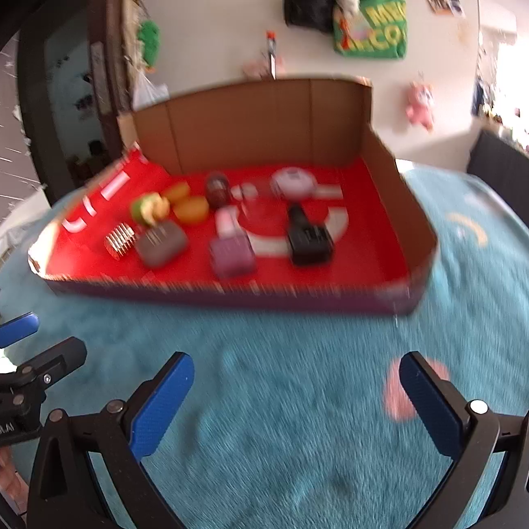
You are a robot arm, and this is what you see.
The pink polish bottle width? Reply in plain English.
Answer:
3.2 centimetres, roughly.
Q: distance between the teal blanket @ 282,434 and the cardboard box @ 282,122? Reply in plain English.
Answer:
approx 34.2 centimetres
Report the depth value at the teal blanket. Reply in plain English.
Answer:
I'd estimate 11.8 centimetres.
Determine whether the cardboard box or the pink polish bottle is closer to the camera. Reply in plain English.
Answer:
The pink polish bottle, I think.
